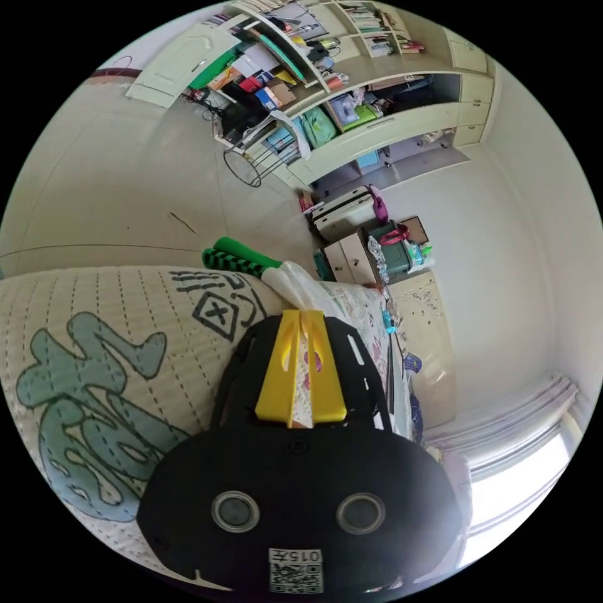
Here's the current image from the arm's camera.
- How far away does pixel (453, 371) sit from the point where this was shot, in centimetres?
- I'd say 192.6 centimetres.
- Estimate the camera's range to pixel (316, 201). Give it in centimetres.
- 214.4 centimetres from the camera.
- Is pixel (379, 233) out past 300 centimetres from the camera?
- no
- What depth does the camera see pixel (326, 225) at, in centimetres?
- It's roughly 197.3 centimetres from the lens.
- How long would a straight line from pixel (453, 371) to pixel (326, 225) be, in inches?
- About 107.6 inches, straight-line.
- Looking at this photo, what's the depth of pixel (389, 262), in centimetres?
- Approximately 184.4 centimetres.
